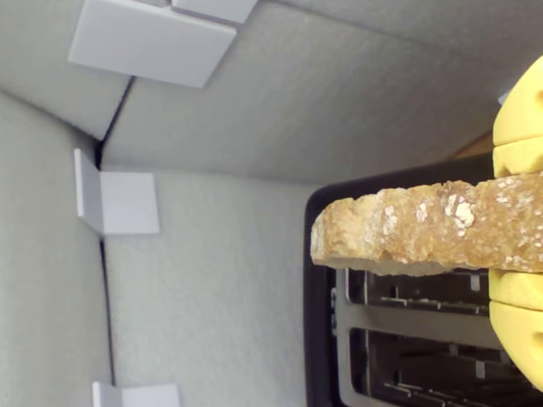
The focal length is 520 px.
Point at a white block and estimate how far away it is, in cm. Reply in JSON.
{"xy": [136, 39], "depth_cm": 43.3}
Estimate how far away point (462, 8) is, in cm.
44.9
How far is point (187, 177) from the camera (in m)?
0.64
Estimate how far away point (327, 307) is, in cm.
50.9
